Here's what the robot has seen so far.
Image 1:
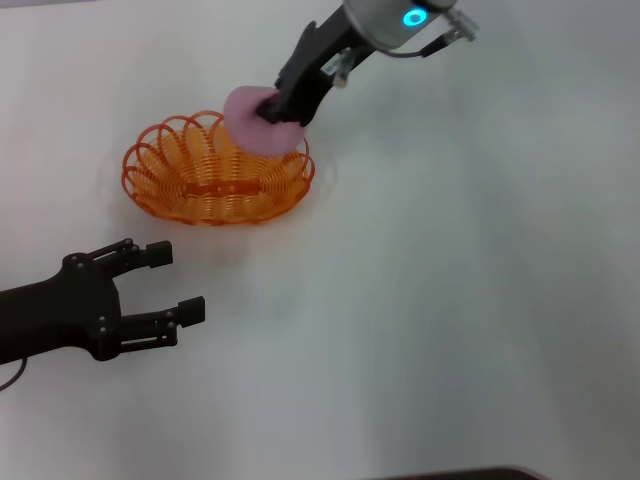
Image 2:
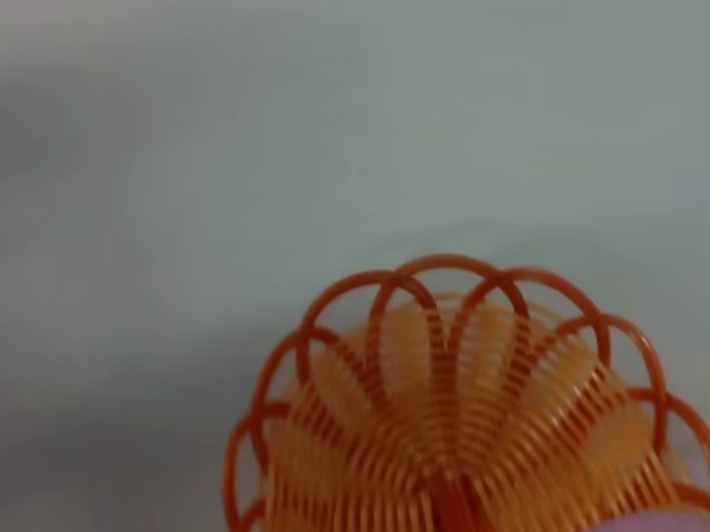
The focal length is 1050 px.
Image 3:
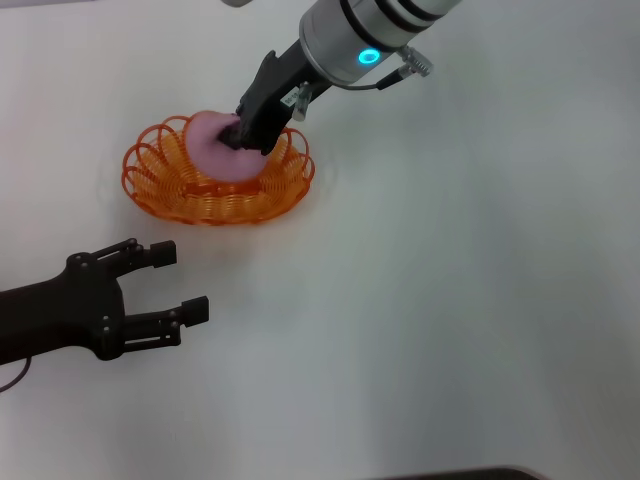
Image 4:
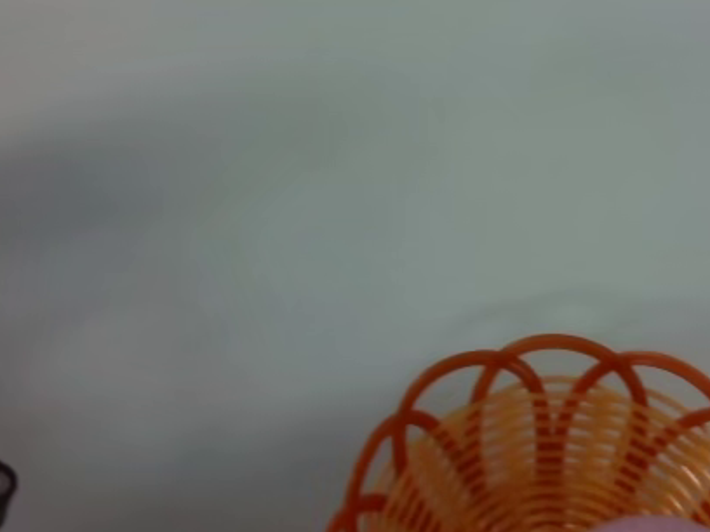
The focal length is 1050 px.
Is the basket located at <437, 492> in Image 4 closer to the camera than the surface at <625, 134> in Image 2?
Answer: yes
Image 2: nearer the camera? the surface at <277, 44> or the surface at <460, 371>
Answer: the surface at <460, 371>
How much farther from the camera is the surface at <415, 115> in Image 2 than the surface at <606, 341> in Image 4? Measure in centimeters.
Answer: 6.7 cm
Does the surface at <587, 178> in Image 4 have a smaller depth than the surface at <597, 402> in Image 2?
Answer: no
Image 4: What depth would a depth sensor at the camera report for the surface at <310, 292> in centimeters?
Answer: approximately 33.4 cm
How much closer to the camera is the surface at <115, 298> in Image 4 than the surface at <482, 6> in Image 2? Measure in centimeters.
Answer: 7.0 cm
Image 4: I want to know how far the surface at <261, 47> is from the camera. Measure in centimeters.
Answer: approximately 40.1 cm
